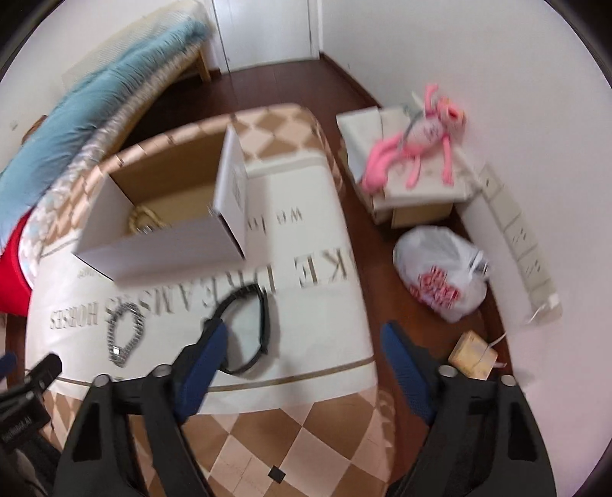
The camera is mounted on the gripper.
**depth from camera for the point at x=307, y=241
Report lengths in cm.**
Roughly 22.2 centimeters

**how far away is the point at x=264, y=337 from the camera in this shot
Report lengths in cm.**
Roughly 16.8 centimeters

**What distance separates the point at x=123, y=130 from the camera, in cm?**
Roughly 54.9 centimeters

**how far is it the point at x=307, y=241 to the point at x=408, y=195
Report lengths in cm.**
Roughly 44.3 centimeters

**what is distance of the point at x=408, y=195 to the camera
Report lengths in cm.**
Roughly 54.5 centimeters

**What's the length of the vector from the point at x=264, y=337 to the point at x=123, y=130, in cm?**
Roughly 87.8 centimeters

**Which is the more distant of the point at x=459, y=116 and the point at x=428, y=161?**
The point at x=428, y=161

